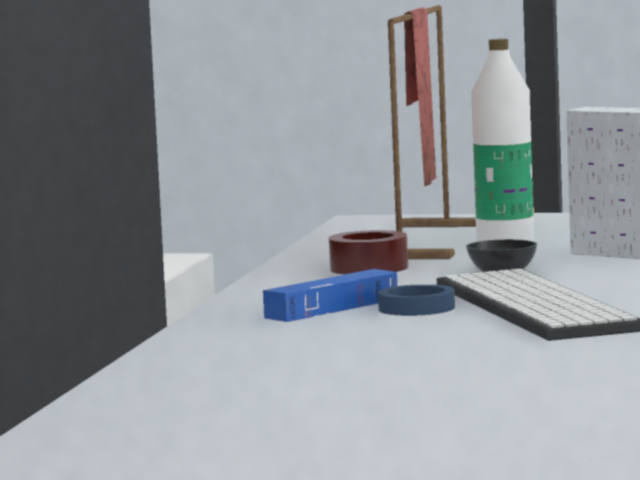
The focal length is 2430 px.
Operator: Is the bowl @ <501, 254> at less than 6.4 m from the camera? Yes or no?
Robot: Yes.
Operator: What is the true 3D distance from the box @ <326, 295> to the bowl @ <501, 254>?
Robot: Around 0.33 m.
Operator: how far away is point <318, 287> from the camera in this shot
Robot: Looks like 3.17 m.
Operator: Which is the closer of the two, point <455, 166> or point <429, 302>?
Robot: It looks like point <429, 302> is nearer.
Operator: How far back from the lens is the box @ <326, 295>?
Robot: 3.18 m or so.
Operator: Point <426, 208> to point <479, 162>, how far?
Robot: They're about 2.93 m apart.
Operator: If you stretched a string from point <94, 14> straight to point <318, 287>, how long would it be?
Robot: About 0.87 m apart.
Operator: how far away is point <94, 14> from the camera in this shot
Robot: 3.84 m, roughly.
